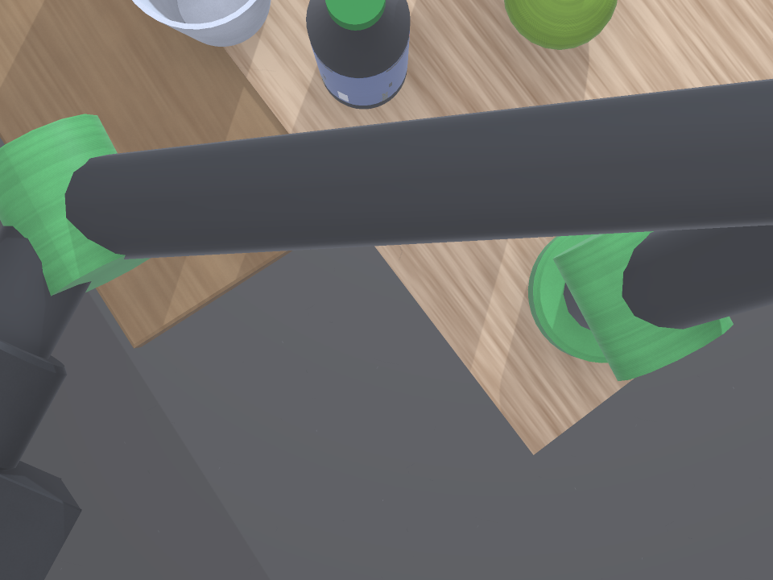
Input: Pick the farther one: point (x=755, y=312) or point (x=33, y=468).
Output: Farther: point (x=755, y=312)
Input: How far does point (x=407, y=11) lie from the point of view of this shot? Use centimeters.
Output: 64.5 cm or so.
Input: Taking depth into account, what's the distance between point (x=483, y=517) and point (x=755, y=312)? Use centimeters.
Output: Just about 46.3 cm.
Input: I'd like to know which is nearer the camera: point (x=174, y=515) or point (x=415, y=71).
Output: It looks like point (x=415, y=71) is nearer.
